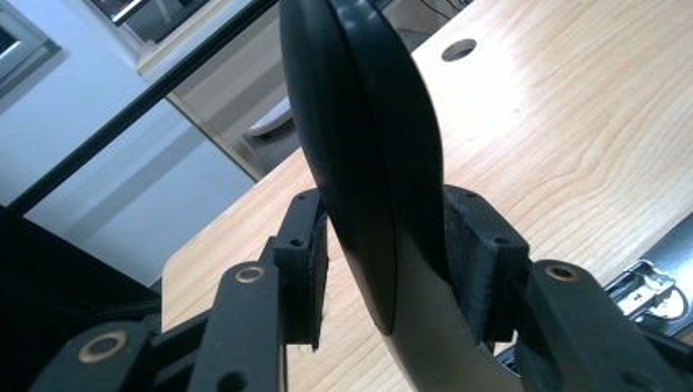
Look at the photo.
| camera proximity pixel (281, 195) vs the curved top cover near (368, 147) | curved top cover near (368, 147) |
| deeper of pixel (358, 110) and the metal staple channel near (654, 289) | metal staple channel near (654, 289) |
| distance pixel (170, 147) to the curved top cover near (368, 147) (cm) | 144 |
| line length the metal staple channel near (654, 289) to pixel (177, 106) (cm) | 140 |
